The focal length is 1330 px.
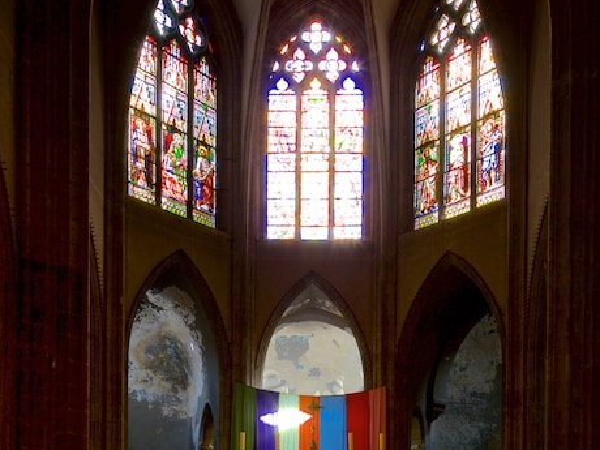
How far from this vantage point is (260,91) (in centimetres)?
2790

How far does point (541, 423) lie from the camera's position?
21478 millimetres

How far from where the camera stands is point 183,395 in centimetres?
2788

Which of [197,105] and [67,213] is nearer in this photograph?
[67,213]

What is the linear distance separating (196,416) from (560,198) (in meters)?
13.0

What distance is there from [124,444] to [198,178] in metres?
5.89

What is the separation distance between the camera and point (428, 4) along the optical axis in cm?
2664

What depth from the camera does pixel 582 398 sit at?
16078 mm

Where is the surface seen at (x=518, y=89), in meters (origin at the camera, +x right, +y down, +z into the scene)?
(3.60, -2.23, 21.91)

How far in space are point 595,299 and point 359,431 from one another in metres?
10.8

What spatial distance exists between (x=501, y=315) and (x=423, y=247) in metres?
2.95

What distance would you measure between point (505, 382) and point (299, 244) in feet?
20.9

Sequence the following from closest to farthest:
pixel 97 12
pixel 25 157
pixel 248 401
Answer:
pixel 25 157 → pixel 97 12 → pixel 248 401

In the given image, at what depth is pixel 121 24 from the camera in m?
22.0

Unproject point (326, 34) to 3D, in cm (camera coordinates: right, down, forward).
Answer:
(57, -407, 2842)

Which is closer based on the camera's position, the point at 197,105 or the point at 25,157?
the point at 25,157

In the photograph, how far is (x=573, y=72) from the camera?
1654 centimetres

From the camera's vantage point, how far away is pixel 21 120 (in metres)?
15.8

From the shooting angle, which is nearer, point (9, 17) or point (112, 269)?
point (9, 17)

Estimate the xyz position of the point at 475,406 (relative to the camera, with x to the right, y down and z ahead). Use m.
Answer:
(3.76, 3.88, 28.67)

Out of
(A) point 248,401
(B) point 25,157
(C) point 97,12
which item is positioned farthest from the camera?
(A) point 248,401

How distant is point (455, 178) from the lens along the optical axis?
1017 inches

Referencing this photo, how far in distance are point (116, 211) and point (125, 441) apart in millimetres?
4706
